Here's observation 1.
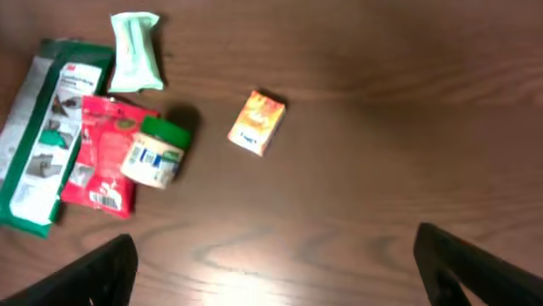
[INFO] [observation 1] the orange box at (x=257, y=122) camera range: 368mm.
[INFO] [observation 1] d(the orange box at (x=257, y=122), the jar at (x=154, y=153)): 136mm.
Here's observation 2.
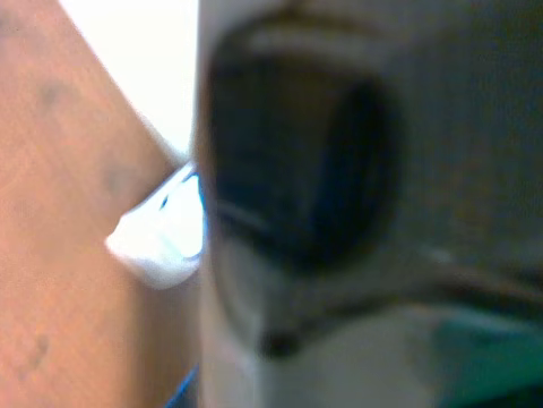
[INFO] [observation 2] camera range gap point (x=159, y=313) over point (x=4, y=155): 76mm.
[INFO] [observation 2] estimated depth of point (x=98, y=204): 397mm.
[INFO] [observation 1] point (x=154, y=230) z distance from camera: 392mm.
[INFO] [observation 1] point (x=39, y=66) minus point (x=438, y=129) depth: 62mm.
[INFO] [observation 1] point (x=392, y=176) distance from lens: 365mm.
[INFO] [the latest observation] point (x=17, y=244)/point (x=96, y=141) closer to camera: Point (x=17, y=244).
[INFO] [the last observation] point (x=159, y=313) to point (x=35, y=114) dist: 257mm.
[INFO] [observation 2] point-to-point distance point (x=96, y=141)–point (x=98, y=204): 76mm.
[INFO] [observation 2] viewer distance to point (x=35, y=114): 372mm.
